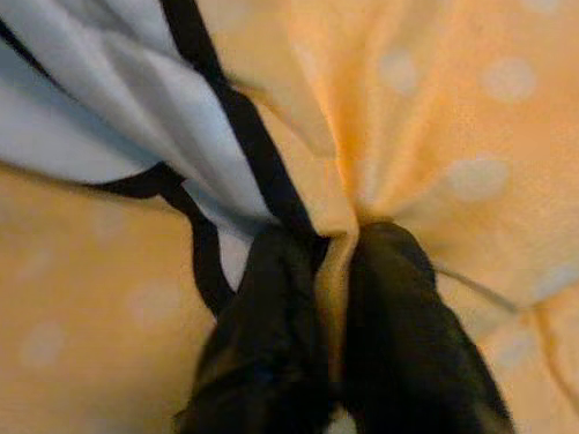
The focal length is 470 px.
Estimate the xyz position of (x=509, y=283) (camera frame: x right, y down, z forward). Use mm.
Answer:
(45, 13, 94)

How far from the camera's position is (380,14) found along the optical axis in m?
0.09

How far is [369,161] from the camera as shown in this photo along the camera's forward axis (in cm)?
8.8

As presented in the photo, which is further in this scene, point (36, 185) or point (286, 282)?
point (36, 185)

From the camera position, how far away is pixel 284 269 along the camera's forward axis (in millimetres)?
74

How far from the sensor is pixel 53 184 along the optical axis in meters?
0.11

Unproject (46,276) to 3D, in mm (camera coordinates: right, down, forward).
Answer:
(-55, 14, 106)

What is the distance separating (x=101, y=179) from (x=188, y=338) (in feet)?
0.13

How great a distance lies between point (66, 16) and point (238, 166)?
0.04m

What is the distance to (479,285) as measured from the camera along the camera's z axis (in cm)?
9.4

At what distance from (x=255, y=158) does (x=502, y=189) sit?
4.9 cm

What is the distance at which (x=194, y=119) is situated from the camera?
0.255 ft

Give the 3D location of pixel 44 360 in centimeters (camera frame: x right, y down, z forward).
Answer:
(-5.2, 3.0, 9.8)

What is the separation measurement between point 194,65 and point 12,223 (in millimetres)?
67

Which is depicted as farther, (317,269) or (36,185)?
(36,185)

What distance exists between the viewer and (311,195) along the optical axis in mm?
79

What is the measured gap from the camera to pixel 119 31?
0.08 m

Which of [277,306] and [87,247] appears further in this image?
[87,247]

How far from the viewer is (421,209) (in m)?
0.09

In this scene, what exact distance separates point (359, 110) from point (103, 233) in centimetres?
6.5

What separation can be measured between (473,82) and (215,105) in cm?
5.2
